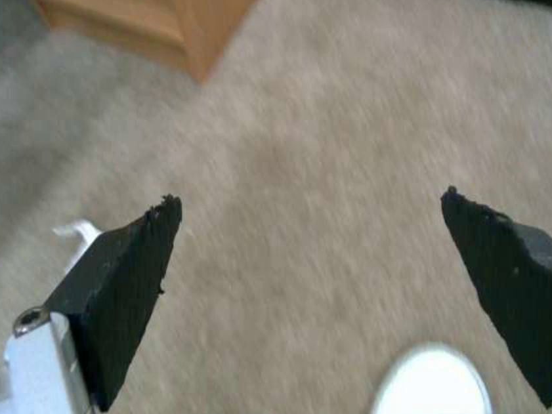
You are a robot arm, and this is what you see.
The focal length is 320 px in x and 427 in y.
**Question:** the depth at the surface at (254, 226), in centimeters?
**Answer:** The distance from the camera to the surface at (254, 226) is 44.3 centimeters.

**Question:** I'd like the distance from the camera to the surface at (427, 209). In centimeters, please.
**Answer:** Looking through the camera, the surface at (427, 209) is about 42.8 centimeters away.

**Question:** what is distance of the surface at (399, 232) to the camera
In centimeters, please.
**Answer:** The surface at (399, 232) lies at roughly 41.8 centimeters from the camera.

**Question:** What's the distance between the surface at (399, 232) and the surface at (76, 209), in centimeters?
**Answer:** The Euclidean distance from the surface at (399, 232) to the surface at (76, 209) measures 46.4 centimeters.

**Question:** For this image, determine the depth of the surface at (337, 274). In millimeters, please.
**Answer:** From the viewpoint of this photo, the surface at (337, 274) is 401 millimeters away.

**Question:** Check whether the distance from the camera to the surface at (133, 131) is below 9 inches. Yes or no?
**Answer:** no

